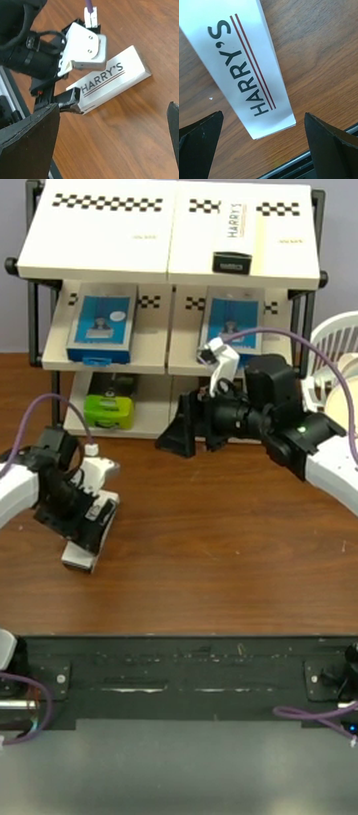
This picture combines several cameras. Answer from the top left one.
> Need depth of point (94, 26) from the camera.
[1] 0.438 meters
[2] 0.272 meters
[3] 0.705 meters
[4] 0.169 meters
2
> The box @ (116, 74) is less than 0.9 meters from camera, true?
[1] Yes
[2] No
1
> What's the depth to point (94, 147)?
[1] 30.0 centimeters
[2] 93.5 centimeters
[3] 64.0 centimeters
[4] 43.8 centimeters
4
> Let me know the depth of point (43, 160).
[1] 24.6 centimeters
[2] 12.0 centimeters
2
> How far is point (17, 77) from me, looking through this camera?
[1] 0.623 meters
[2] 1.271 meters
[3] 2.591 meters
1
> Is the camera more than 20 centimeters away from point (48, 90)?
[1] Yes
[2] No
1
